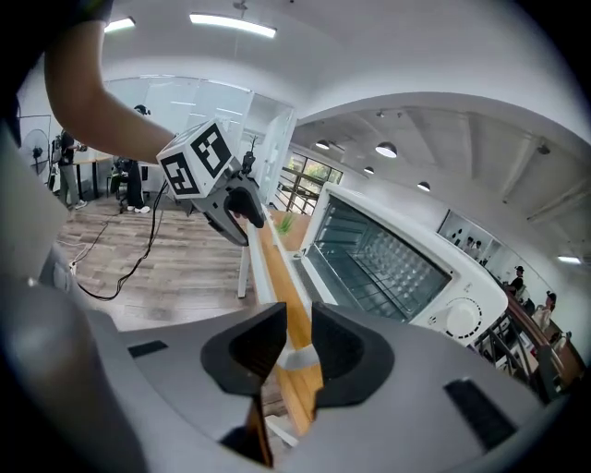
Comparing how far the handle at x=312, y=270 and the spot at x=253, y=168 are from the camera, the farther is the spot at x=253, y=168.
